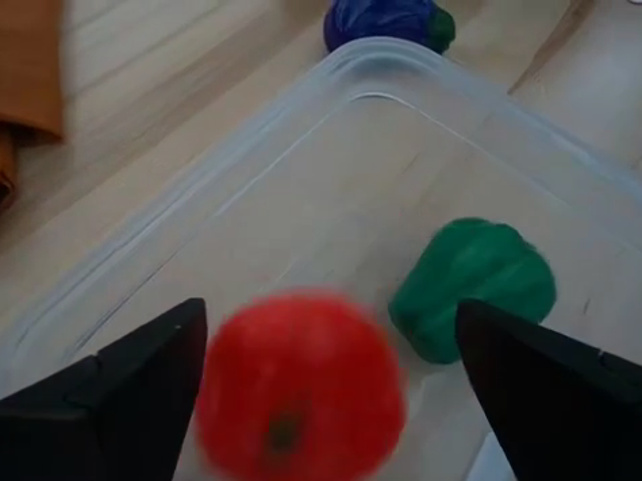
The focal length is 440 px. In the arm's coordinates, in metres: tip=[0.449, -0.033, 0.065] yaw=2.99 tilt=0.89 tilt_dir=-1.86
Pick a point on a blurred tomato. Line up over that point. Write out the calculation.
Blurred tomato: pixel (298, 385)
Going straight down, the gripper lands at: (327, 333)
Gap right in the picture: about -0.008 m
Gap up in the picture: about -0.013 m
Picture right, in the arm's axes = (cos(yaw), sin(yaw)) = (cos(2.99), sin(2.99)) = (-0.989, 0.151)
Picture up, in the arm's axes = (-sin(yaw), cos(yaw)) = (-0.151, -0.989)
Move = gap right * picture right + gap up * picture up = -0.008 * (-0.989, 0.151) + (-0.013) * (-0.151, -0.989) = (0.010, 0.012) m
Goal = tip + move = (0.449, -0.033) + (0.010, 0.012) = (0.459, -0.021) m
Distance to move = sqrt(0.010^2 + 0.012^2) = 0.016 m
Lined up before the move (within 0.02 m)? 0.016 < 0.02, so yes
